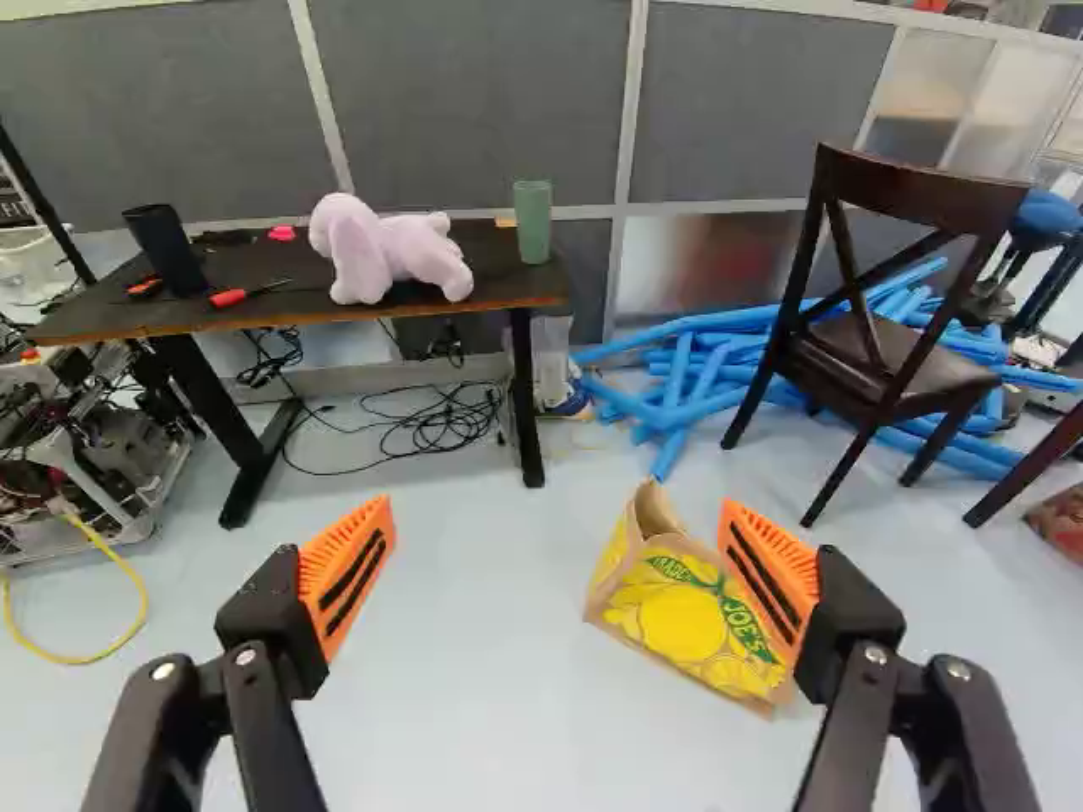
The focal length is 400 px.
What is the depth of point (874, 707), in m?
0.092
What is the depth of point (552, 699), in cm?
86.2
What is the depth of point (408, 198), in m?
1.279
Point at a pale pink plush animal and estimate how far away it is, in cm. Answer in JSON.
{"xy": [374, 252], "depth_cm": 75.4}
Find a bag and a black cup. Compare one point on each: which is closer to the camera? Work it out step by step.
Bag: at (664, 592), depth ≈ 87.7 cm
Black cup: at (156, 229), depth ≈ 76.1 cm
Compare the depths: 76.1 < 87.7
Closer to the camera: black cup
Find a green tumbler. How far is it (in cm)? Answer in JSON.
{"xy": [532, 193], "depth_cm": 89.1}
